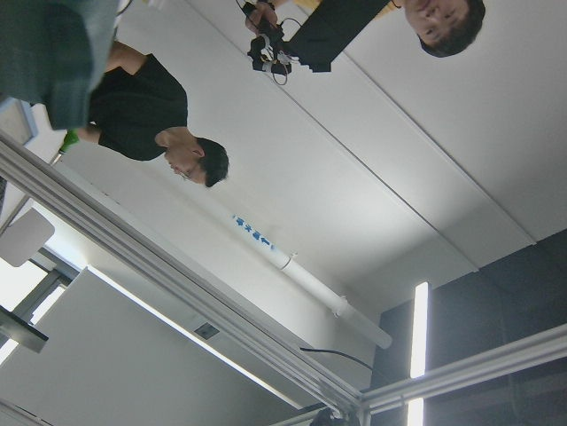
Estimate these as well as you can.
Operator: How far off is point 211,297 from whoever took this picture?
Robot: approximately 28.4 in
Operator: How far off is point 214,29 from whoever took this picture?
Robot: approximately 95.8 in
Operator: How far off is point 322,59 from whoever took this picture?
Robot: approximately 41.4 in
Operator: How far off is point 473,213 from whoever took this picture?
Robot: approximately 108.3 in
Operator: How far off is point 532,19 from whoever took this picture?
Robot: approximately 79.6 in
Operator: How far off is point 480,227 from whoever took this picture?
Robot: approximately 110.4 in
